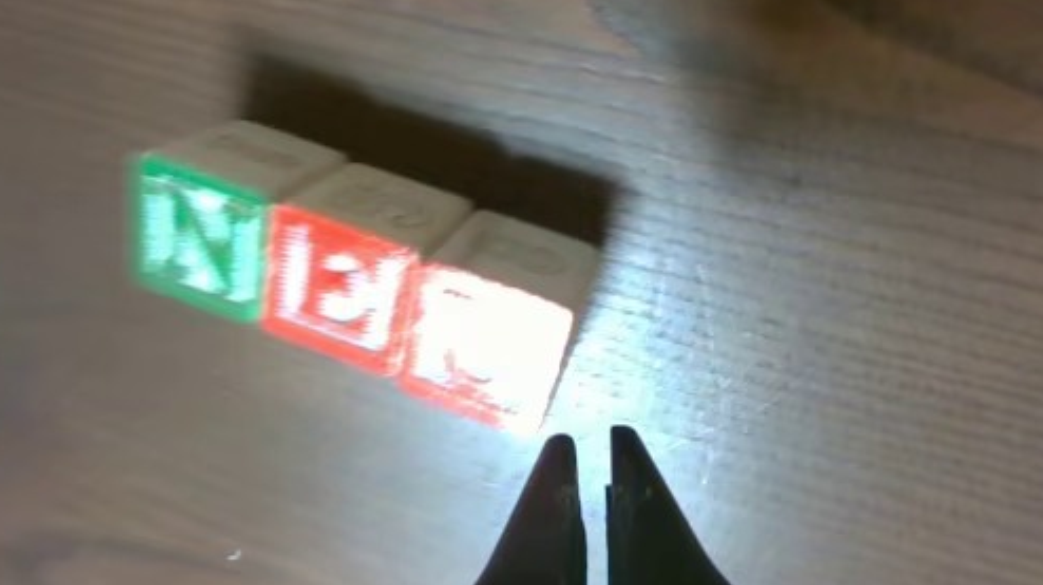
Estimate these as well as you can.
Operator: Across, is the wooden cube located at [505, 284] bigger than 1.2cm?
Options: No | Yes
Robot: Yes
Operator: Find the distance between the wooden cube located at [505, 284] and the block located at [214, 176].
Options: 20.0cm | 6.0cm | 11.0cm
Robot: 6.0cm
